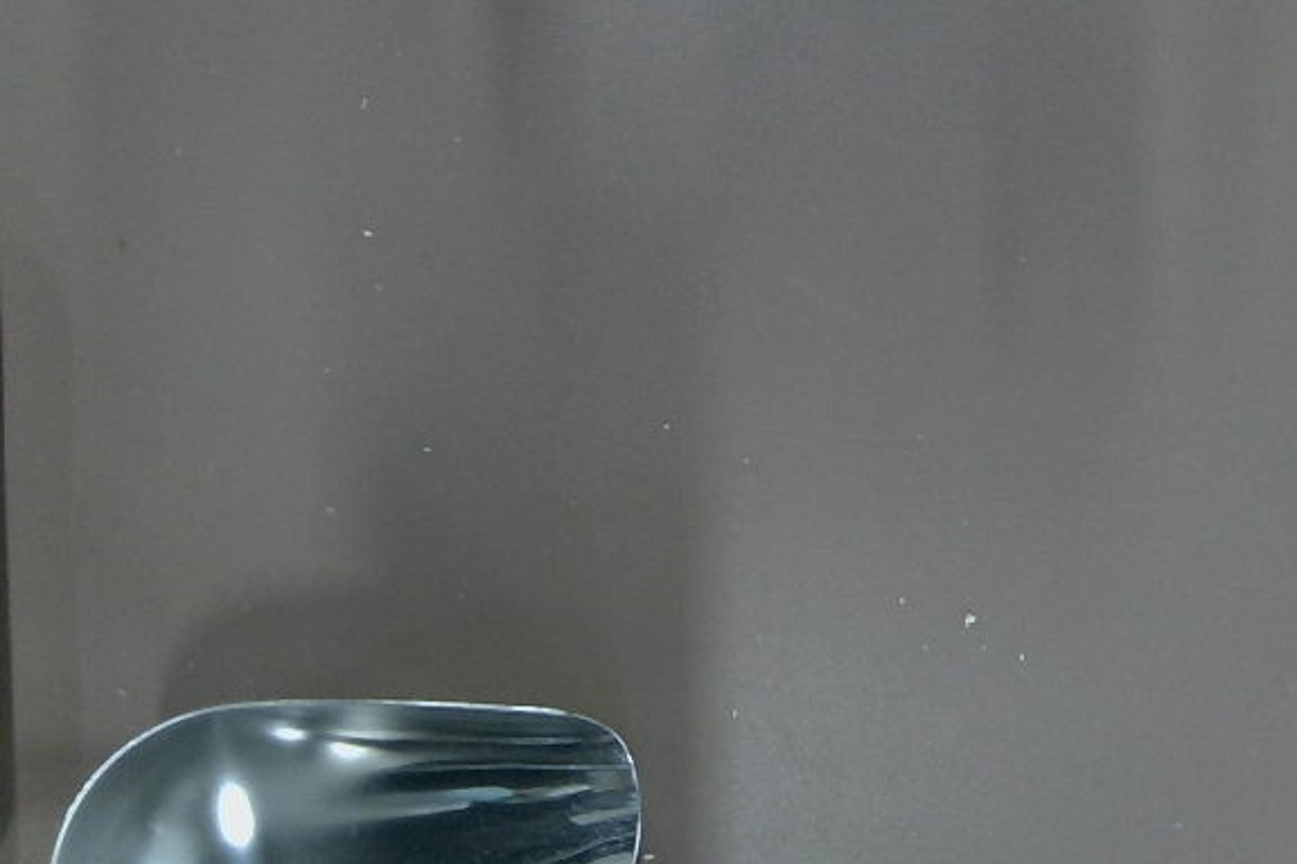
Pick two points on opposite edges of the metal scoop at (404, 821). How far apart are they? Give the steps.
True size ≈ 14.7 cm
Endpoints: (66, 821), (637, 821)
Apparent size = 637 − 66 = 571 px
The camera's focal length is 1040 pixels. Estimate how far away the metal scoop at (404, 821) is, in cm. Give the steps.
Depth = focal length × true size ÷ apparent size = 1040 × 14.7 ÷ 571 = 26.8 cm
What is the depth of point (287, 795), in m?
0.286
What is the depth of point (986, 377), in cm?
29.2
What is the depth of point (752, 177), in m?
0.294
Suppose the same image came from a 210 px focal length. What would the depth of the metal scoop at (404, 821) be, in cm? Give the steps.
Depth = focal length × true size ÷ apparent size = 210 × 14.7 ÷ 571 = 5.4 cm
